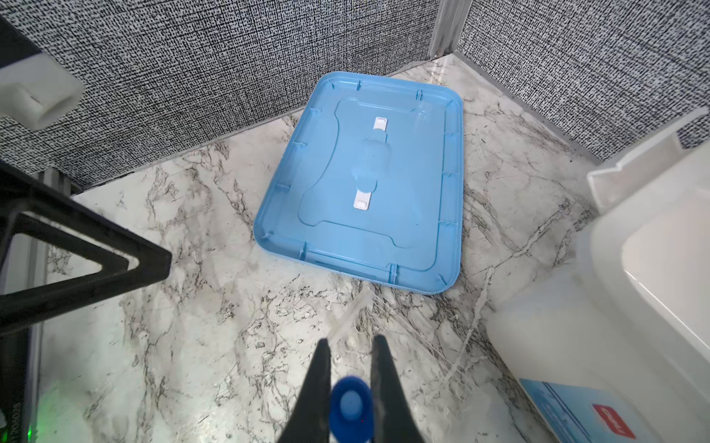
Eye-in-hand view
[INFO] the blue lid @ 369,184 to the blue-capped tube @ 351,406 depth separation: 25 centimeters
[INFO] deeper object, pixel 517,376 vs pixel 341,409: pixel 517,376
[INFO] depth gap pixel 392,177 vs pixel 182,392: 11 centimeters
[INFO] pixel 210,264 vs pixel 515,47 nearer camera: pixel 210,264
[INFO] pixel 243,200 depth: 34 centimeters
